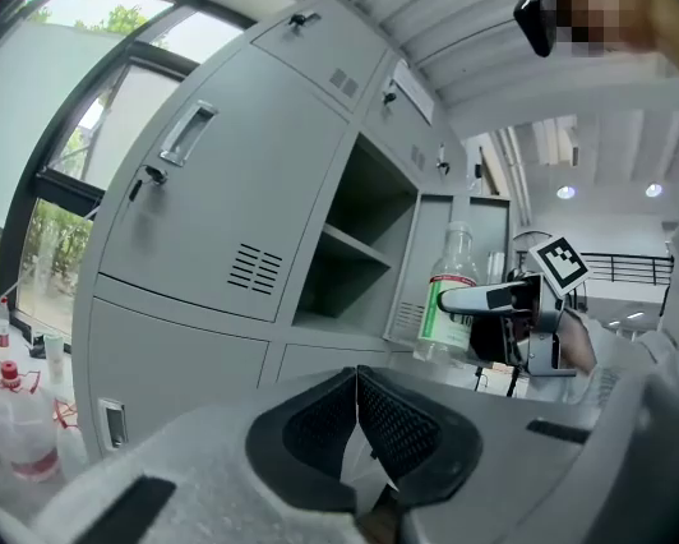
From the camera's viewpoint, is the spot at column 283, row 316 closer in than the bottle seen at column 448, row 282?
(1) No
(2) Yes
(1) No
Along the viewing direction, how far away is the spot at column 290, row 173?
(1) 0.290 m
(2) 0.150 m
(1) 0.290 m
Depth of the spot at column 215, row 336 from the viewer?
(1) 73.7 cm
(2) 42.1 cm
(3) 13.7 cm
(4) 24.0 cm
(4) 24.0 cm
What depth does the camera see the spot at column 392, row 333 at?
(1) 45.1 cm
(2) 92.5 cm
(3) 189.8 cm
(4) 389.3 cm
(1) 45.1 cm
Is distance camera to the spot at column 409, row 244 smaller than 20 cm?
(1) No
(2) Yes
(1) No
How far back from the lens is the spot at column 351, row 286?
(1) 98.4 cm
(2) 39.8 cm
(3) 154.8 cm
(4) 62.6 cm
(4) 62.6 cm
